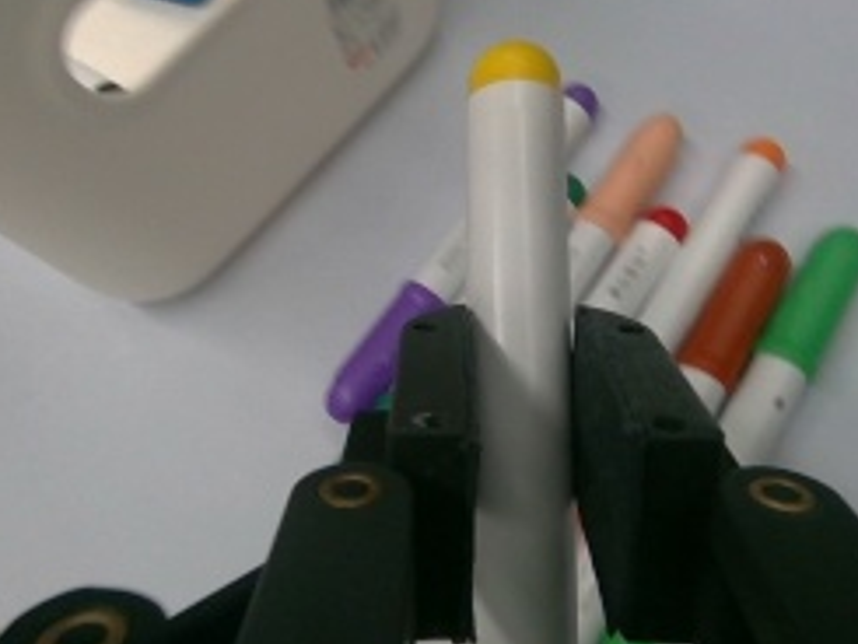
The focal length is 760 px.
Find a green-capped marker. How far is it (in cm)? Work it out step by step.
Position in the image: (828, 278)
Edge pixels: (765, 330), (821, 358)
Size in the image = √((821 - 765)² + (358 - 330)²) = 63 px
Actual size ≈ 1.6 cm
Distance from the camera = focal length · actual size / size in the image = 760 · 1.6 / 63 = 19.3 cm
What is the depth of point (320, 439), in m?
0.236
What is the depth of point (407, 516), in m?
0.067
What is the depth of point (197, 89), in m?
0.205
